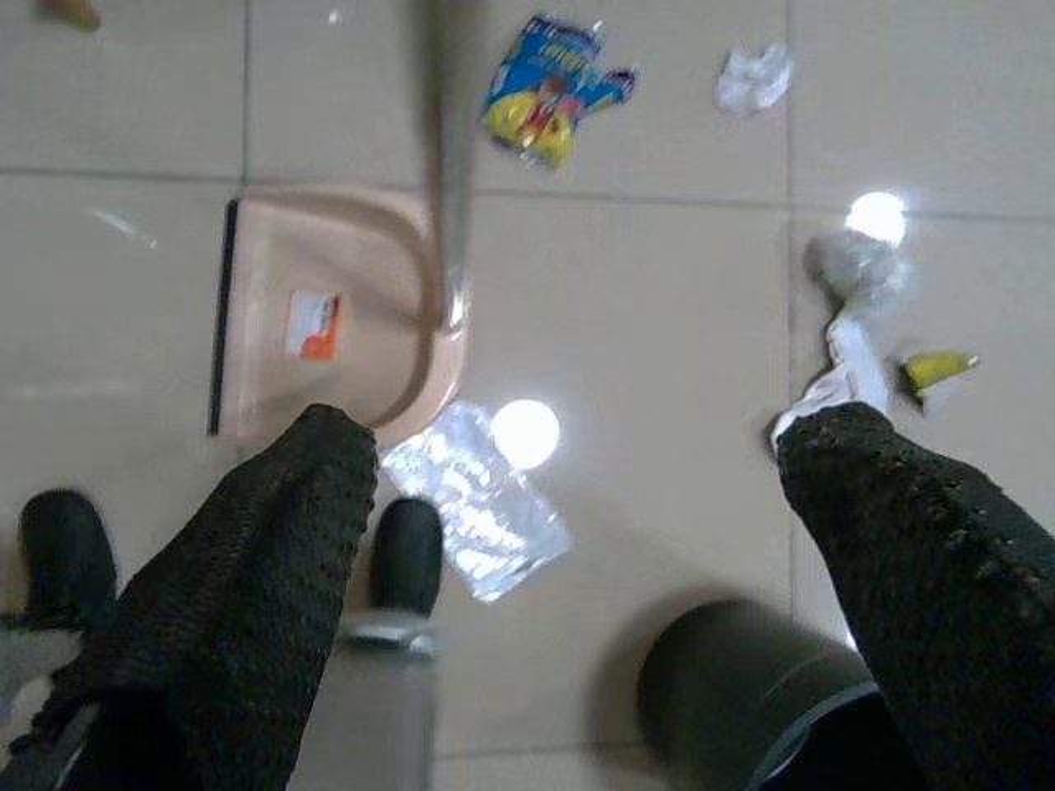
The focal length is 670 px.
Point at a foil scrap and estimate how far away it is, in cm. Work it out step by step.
Location: (478, 493)
Edge pixels: (427, 430), (530, 574)
Size in pixels = sqrt((530 - 427)**2 + (574 - 430)**2) = 177 px
True size ~ 17.7 cm
Distance = focal length * true size / size in pixels = 670 * 17.7 / 177 = 67.0 cm
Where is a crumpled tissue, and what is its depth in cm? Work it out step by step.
Location: (754, 78)
Edge pixels: (749, 53), (759, 111)
Size in pixels = sqrt((759 - 749)**2 + (111 - 53)**2) = 59 px
True size ~ 6.0 cm
Distance = focal length * true size / size in pixels = 670 * 6.0 / 59 = 68.1 cm
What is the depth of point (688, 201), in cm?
67.5
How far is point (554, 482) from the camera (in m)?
0.67
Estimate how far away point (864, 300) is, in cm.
68.8
